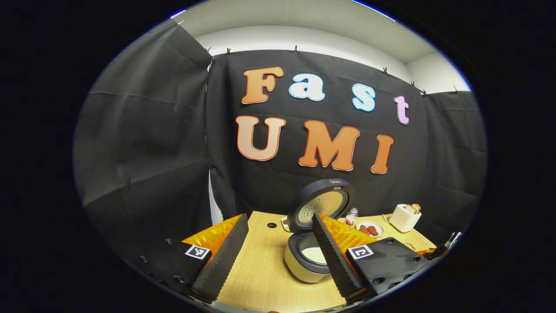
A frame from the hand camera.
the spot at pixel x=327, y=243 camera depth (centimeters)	9.0
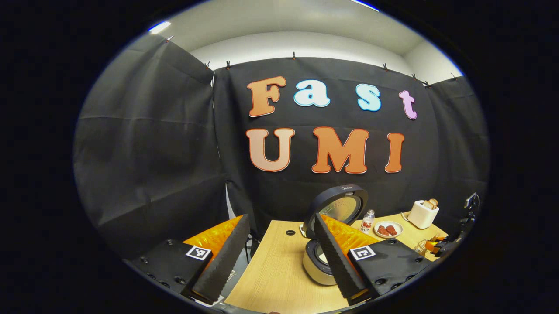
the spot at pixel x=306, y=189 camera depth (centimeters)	88.9
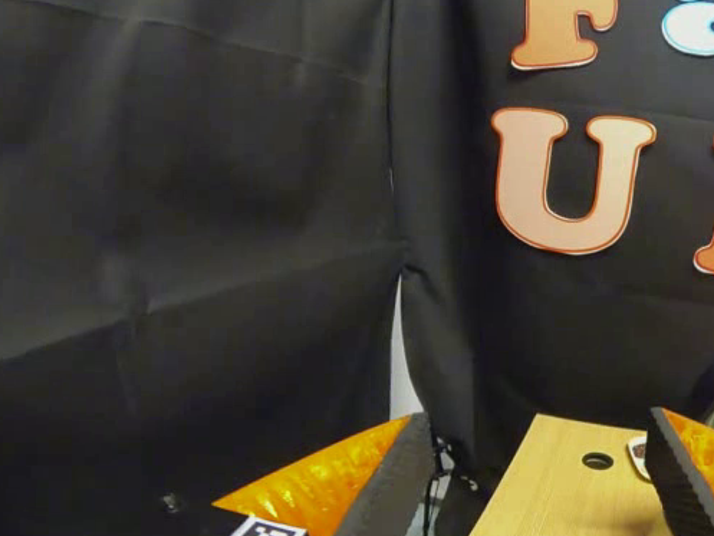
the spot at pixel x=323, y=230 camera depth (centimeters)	85.3
